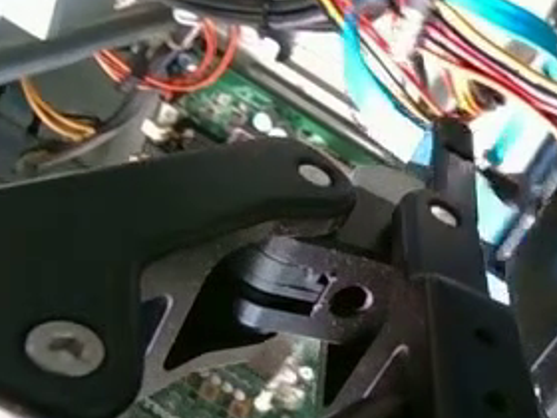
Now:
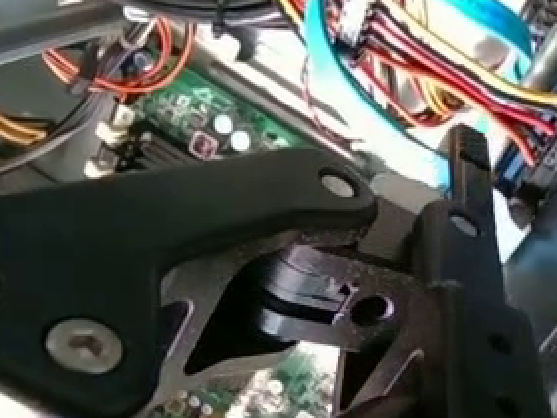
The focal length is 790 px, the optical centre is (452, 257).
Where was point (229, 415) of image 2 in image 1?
[259, 400]
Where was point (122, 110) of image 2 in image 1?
[165, 108]
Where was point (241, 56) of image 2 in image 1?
[280, 57]
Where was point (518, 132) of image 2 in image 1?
out of view
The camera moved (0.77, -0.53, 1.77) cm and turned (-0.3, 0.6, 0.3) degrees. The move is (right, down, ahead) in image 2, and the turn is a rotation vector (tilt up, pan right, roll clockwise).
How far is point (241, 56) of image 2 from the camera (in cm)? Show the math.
In image 1: (280, 57)
Lens distortion: small
Corrected for the turn = (280, 57) rotated by (0.3, -0.6, -0.3) degrees = (270, 53)
Disparity in x = 270 − 241 = 29 px
Pixels from centre = 270 − 452 = -182 px
Depth = (focal length × move right − pixels from centre × move ahead) ÷ disparity = (790 × 0.77 − (-182) × 1.77) ÷ 29 = (608.3 − (-322.14)) ÷ 29 = 930.44 ÷ 29 = 32.1 cm
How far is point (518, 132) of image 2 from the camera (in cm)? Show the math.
In image 1: out of view, so can't triangulate
Depth by eye ≈ 15.8 cm
